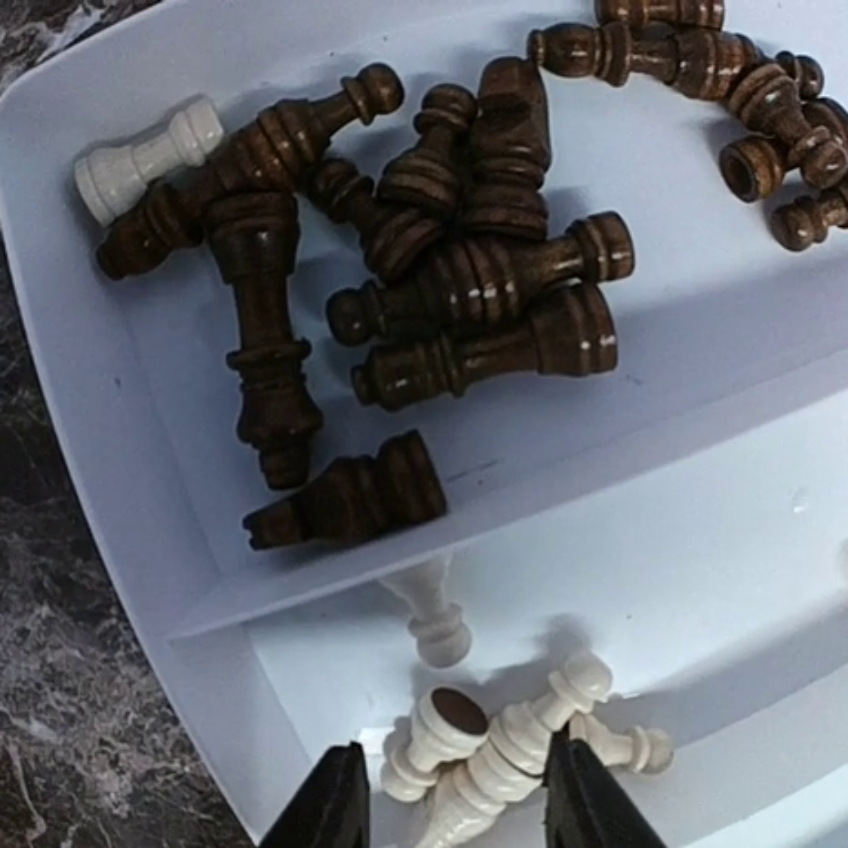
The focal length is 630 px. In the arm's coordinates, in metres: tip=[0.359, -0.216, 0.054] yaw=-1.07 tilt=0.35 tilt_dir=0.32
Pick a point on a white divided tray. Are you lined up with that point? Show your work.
White divided tray: pixel (756, 668)
Spot straight below the gripper: (447, 687)
Offset right in the picture ≈ 0.075 m
Offset up in the picture ≈ -0.006 m (measured in the arm's xy plane; from this camera angle, the point appears above the landing spot)
Picture right, in the arm's axes = (cos(yaw), sin(yaw)) = (cos(-1.07), sin(-1.07)) = (0.480, -0.877)
Picture up, in the arm's axes = (-sin(yaw), cos(yaw)) = (0.877, 0.480)
Move = offset right × picture right + offset up × picture up = 0.075 × (0.480, -0.877) + (-0.006) × (0.877, 0.480) = (0.031, -0.069) m
Target = tip + move = (0.359, -0.216) + (0.031, -0.069) = (0.390, -0.285) m
Distance to move = √(0.031² + (-0.069)²) = 0.076 m
Lined up (within 0.02 m)? 0.076 ≥ 0.02, so no
